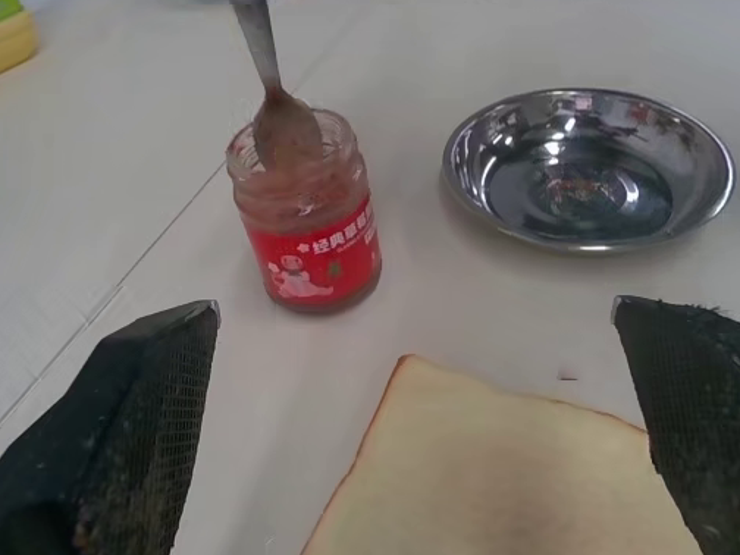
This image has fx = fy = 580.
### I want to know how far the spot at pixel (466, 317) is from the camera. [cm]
25.9 cm, roughly.

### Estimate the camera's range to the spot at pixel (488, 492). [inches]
Roughly 7.5 in from the viewpoint.

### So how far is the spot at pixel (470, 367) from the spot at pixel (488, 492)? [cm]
Close to 6.0 cm.

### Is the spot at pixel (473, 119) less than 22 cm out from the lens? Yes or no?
No.

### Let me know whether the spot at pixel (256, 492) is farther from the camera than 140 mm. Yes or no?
Yes.

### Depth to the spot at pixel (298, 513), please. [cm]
20.6 cm.

